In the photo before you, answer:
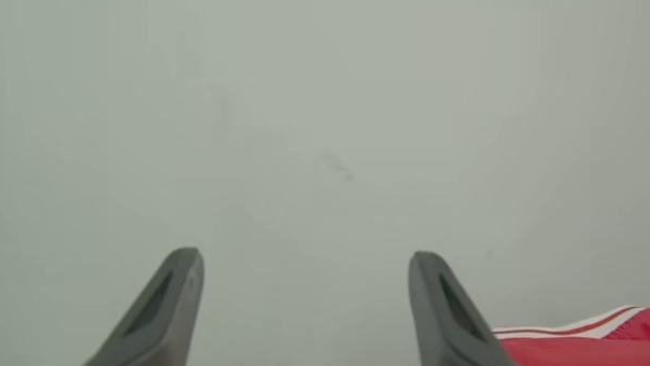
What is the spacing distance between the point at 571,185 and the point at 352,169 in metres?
0.214

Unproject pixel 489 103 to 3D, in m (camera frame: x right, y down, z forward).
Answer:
(0.147, -0.071, 0.487)

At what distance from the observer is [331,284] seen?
0.520 meters

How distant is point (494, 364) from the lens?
77 millimetres

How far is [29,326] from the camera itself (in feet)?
1.647

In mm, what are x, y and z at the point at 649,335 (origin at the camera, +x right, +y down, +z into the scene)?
(155, 72, 247)

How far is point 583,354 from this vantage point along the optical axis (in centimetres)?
22.8

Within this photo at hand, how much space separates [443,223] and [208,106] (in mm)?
246

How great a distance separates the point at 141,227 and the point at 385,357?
28.3 centimetres

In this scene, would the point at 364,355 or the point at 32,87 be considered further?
the point at 364,355

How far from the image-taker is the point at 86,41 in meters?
0.443

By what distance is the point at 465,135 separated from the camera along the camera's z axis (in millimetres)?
492

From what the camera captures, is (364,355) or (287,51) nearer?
(287,51)

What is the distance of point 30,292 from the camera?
0.493 m

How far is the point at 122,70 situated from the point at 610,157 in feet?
1.482

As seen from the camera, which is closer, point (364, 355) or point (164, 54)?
point (164, 54)

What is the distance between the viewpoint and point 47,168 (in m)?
0.466

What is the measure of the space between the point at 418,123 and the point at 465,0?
0.354 ft

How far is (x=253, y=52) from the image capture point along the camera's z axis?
1.503ft

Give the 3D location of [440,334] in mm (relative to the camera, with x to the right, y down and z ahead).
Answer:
(19, 25, 85)

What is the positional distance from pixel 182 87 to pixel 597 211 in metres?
0.411
